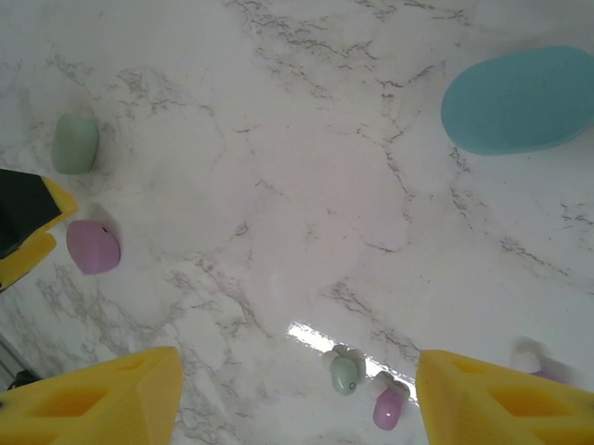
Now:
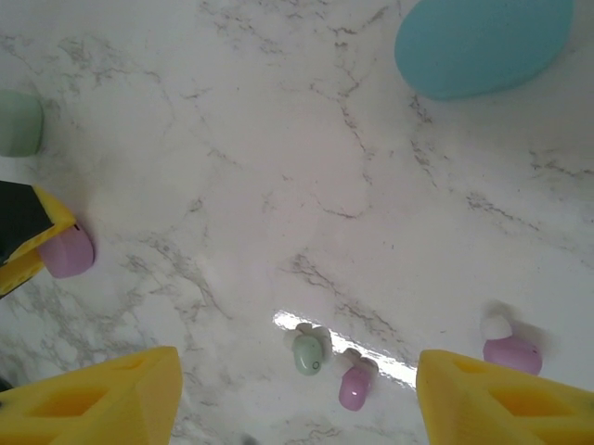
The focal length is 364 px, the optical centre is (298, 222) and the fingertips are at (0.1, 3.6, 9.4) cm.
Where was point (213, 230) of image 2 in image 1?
[258, 254]
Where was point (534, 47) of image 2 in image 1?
[569, 119]
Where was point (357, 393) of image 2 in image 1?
[391, 414]
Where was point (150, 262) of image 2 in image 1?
[194, 279]
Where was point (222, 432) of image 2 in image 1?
[255, 443]
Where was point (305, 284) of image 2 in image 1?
[344, 309]
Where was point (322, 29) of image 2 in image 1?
[370, 80]
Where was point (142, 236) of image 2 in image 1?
[187, 255]
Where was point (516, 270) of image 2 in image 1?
[545, 310]
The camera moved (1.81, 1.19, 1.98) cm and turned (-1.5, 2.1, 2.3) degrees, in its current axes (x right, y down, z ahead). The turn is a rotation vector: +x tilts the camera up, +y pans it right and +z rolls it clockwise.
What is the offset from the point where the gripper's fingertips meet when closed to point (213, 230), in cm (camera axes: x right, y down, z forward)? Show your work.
In image 1: (258, 254)
Lens distortion: small
Without the rotation = (258, 254) rotated by (1.5, -2.1, -2.3) degrees = (246, 246)
Shift in x = 246 − 213 = 33 px
Pixels from centre = 246 − 298 = -52 px
Depth = (focal length × move right − pixels from centre × move ahead) ÷ shift = (364 × 1.81 − (-52) × 1.98) ÷ 33 = (658.84 − (-102.96)) ÷ 33 = 761.8 ÷ 33 = 23.1 cm
Right of the camera = (x − centre x) × depth ÷ focal length = (213 − 298) × 23.1 ÷ 364 = -5.4 cm
Down from the camera = (y − centre y) × depth ÷ focal length = (230 − 222) × 23.1 ÷ 364 = 0.5 cm
From the fingertips = (right, down, depth) − fingertips = (-5.4, 0.5, 23.1) − (0.1, 3.6, 9.4) = (-5.5, -3.1, 13.7) cm
Between the fingers? no
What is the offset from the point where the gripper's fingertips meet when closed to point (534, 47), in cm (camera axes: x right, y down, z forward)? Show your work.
In image 1: (569, 119)
Lens distortion: small
Without the rotation = (569, 119) rotated by (1.5, -2.1, -2.3) degrees = (546, 101)
Shift in y = 101 − 47 = 54 px
Pixels from centre = 101 − 222 = -121 px
Depth = (focal length × move down − pixels from centre × move ahead) ÷ shift = (364 × 1.19 − (-121) × 1.98) ÷ 54 = (433.16 − (-239.58)) ÷ 54 = 672.74 ÷ 54 = 12.5 cm
Right of the camera = (x − centre x) × depth ÷ focal length = (534 − 298) × 12.5 ÷ 364 = 8.1 cm
Down from the camera = (y − centre y) × depth ÷ focal length = (47 − 222) × 12.5 ÷ 364 = -6.0 cm
From the fingertips = (right, down, depth) − fingertips = (8.1, -6.0, 12.5) − (0.1, 3.6, 9.4) = (8.0, -9.6, 3.1) cm
Between the fingers? no
